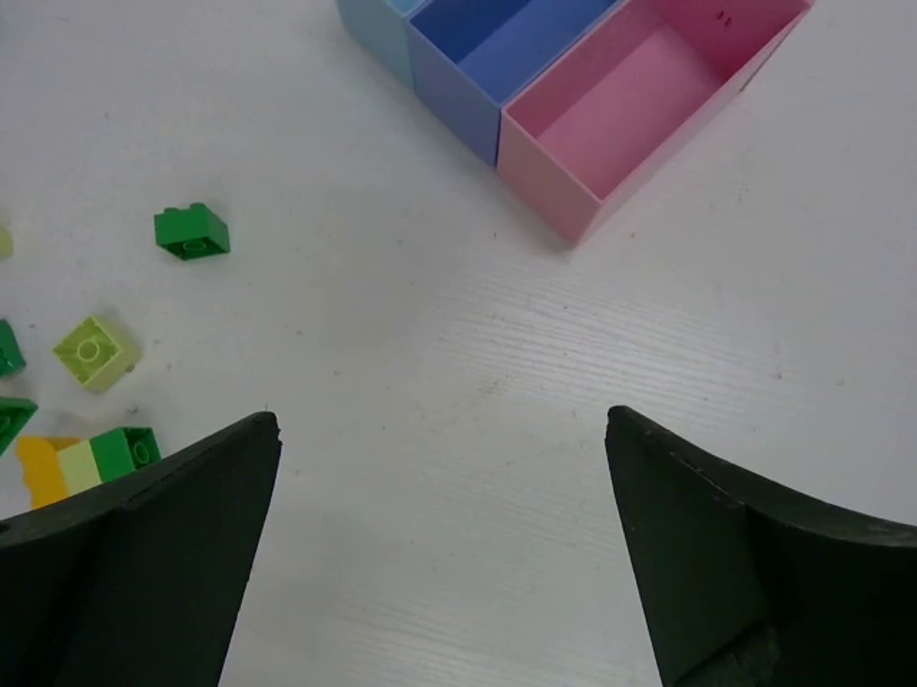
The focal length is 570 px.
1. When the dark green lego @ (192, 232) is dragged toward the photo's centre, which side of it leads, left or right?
Right
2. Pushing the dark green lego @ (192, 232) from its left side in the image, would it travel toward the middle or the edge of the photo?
The middle
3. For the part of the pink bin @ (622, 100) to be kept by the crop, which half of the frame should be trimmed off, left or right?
Left
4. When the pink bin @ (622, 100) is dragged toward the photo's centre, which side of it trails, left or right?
Right
